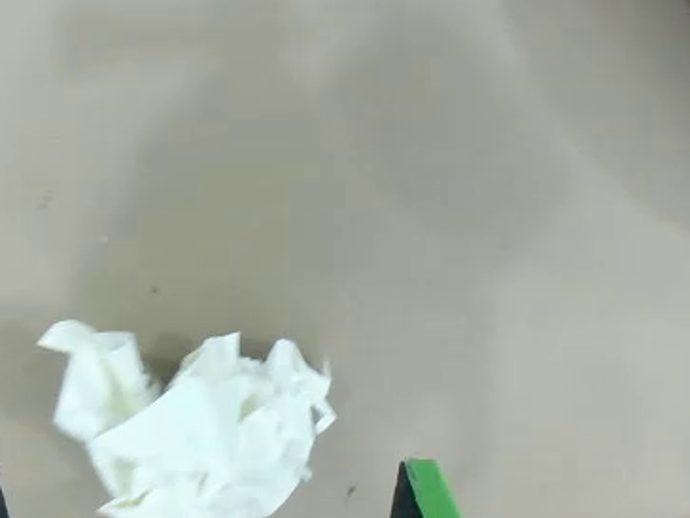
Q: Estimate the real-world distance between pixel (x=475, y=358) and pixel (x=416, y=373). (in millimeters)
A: About 18 millimeters, straight-line.
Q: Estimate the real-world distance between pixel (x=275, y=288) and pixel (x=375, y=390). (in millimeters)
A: About 43 millimeters, straight-line.
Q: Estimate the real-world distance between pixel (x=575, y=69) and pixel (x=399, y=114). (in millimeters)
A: About 51 millimeters, straight-line.
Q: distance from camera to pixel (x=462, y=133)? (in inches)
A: I'd estimate 6.9 inches.
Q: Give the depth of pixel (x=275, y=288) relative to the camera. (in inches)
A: About 7.1 inches from the camera.
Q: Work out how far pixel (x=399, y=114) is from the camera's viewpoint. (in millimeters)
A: It's roughly 172 millimeters from the lens.
